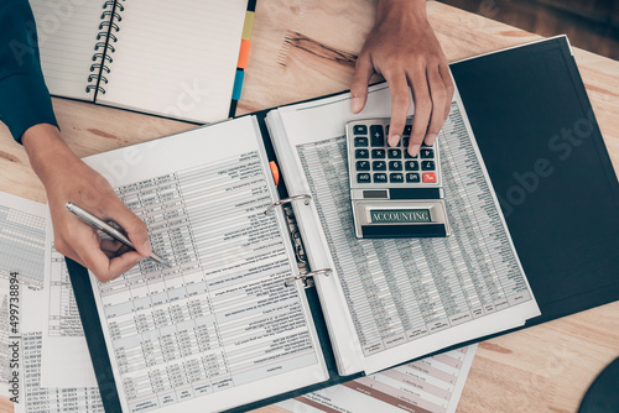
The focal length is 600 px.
**Question:** How far back from the lens is the printed spreadsheet page located at column 399, row 270? Answer in mm. No need to be exact. Write numbers in words.
**Answer:** Six hundred fifty-four millimetres

**Question:** Estimate how far from the lens the black calculator located at column 394, row 184 is. Answer in mm. No need to be exact. Write numbers in words.
**Answer:** Six hundred fifty-four millimetres

**Question:** What is the depth value of the pen located at column 107, row 229? Answer in mm. No need to be exact. Write numbers in words.
**Answer:** Five hundred eighty millimetres

**Question:** Straight-line distance, the black calculator located at column 394, row 184 to the printed spreadsheet page located at column 399, row 270? Answer in mm. No need to be exact. Write numbers in words.
**Answer:** Ninety-three millimetres

